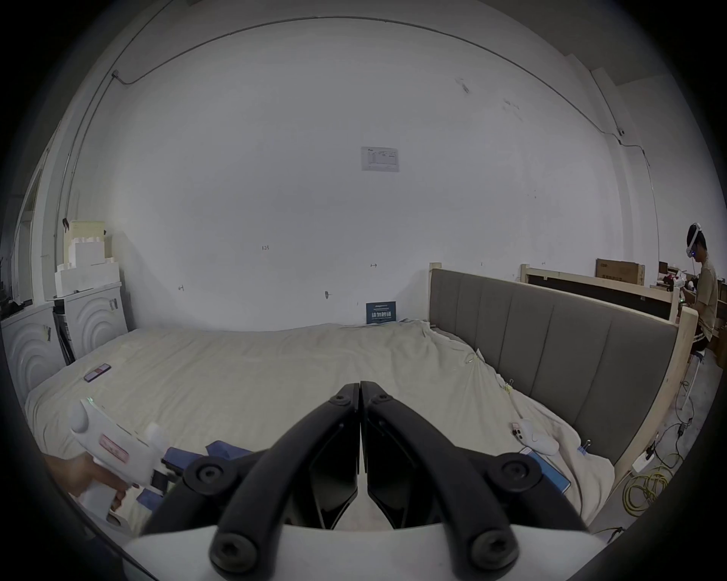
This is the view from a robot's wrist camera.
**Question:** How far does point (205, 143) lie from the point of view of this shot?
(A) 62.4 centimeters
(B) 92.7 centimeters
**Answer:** B

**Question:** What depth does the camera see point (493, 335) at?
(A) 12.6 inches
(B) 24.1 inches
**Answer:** B

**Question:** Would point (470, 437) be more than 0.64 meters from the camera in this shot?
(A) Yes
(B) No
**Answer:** B

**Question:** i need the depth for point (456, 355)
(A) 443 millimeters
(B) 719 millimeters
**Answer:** B

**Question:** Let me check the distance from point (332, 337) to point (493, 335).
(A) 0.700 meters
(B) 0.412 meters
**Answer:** A

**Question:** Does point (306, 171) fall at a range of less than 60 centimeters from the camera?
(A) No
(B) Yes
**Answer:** A

